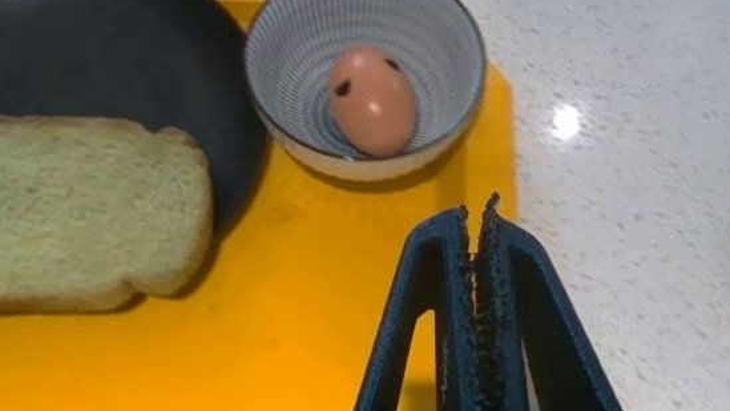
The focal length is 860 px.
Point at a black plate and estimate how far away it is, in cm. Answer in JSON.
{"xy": [84, 37], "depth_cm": 46.1}
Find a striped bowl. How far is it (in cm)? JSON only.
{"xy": [357, 4], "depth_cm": 44.3}
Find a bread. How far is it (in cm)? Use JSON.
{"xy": [67, 210], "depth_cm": 40.7}
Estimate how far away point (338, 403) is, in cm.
41.3
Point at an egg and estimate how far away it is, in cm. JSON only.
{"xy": [374, 104], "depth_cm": 41.9}
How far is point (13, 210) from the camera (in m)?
0.405
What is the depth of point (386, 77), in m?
0.421
